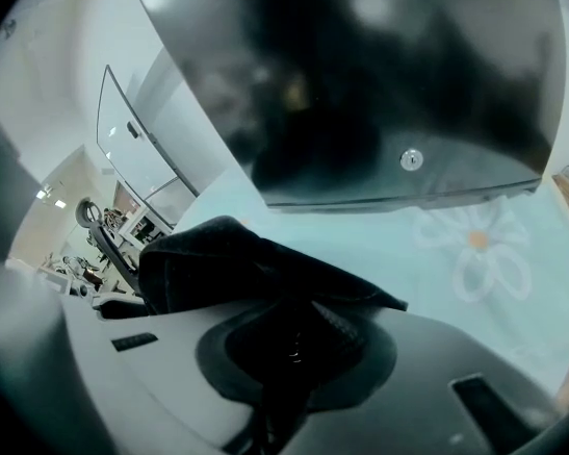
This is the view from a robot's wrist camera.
For this image, determine the depth of point 423,102. (in cm) Leave out the unit. Answer: 6.8
For this image, determine the depth of point 384,76. (in cm) Leave out the unit. Answer: 6.8
For this image, determine the depth of point 283,90. (in cm) Leave out the unit. Answer: 10.5
